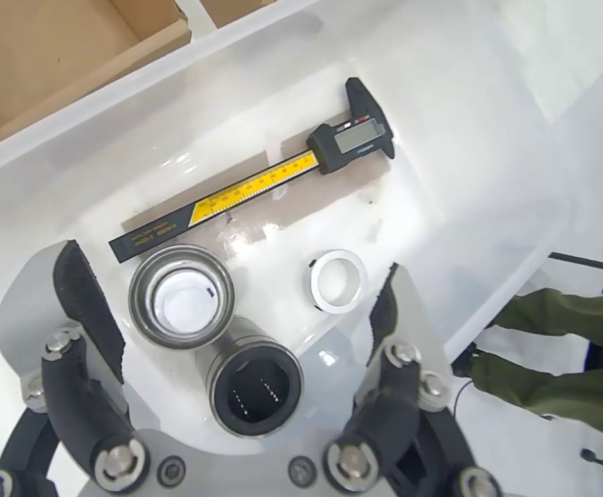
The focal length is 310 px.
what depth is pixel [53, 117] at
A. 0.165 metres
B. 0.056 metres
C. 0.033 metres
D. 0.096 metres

D.

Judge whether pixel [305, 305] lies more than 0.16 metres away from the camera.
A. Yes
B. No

A.

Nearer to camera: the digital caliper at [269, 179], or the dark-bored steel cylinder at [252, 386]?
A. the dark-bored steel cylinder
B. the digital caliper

A.

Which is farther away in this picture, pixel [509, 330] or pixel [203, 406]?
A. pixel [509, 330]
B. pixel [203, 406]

A.

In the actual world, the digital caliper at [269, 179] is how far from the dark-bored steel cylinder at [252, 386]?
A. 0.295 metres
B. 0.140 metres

B.

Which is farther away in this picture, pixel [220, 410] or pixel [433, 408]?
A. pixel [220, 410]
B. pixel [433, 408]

A.

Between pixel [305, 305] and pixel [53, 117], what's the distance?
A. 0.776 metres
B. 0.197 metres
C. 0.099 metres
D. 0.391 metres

B.

